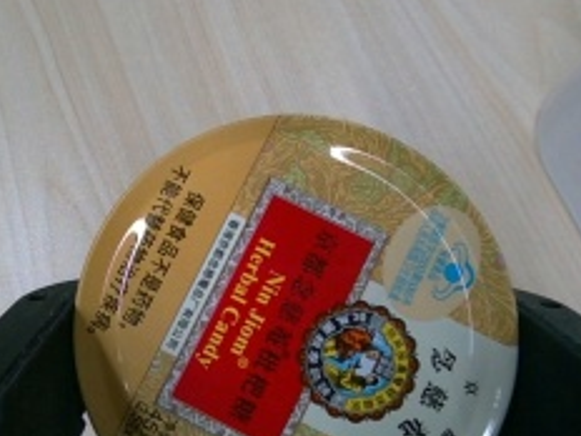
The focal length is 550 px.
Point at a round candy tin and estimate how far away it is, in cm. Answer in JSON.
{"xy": [299, 319], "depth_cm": 8.1}
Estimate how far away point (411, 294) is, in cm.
8.0
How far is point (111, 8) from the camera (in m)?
0.199
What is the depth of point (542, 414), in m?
0.082
